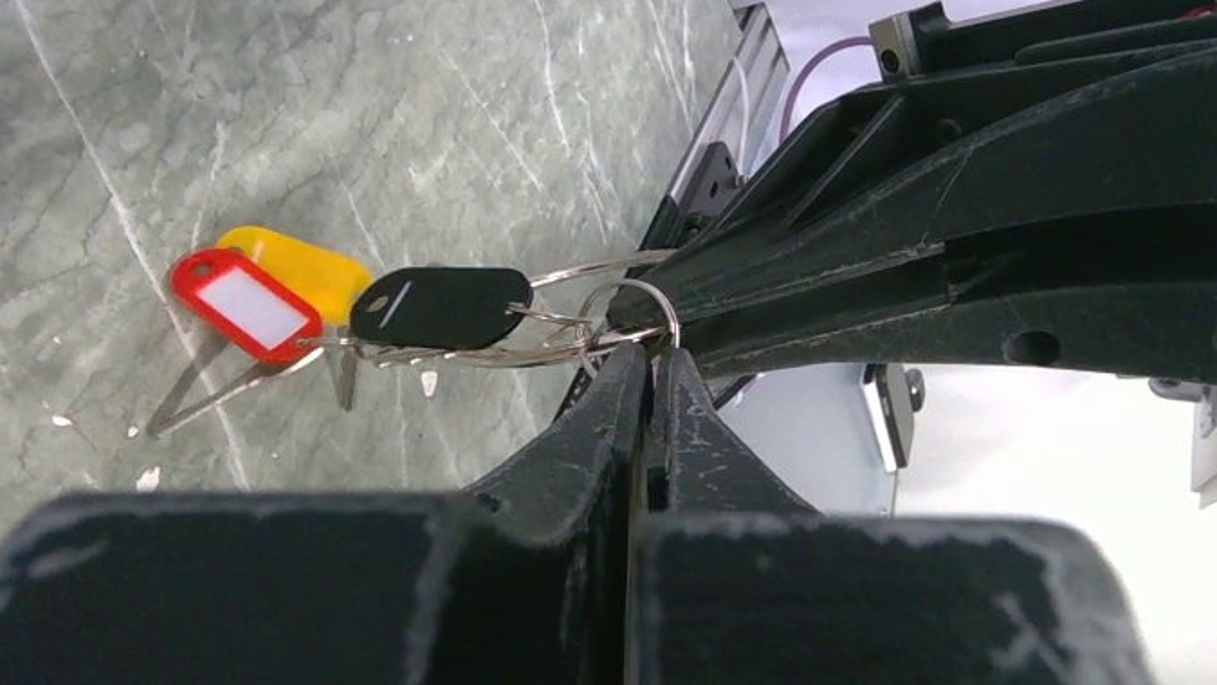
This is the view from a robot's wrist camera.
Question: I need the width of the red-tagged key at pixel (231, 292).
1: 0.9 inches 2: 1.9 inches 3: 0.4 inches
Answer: 1

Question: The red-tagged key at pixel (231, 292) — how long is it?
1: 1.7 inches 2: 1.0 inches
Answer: 1

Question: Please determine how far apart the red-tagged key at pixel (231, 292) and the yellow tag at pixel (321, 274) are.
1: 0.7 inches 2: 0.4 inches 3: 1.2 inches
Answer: 3

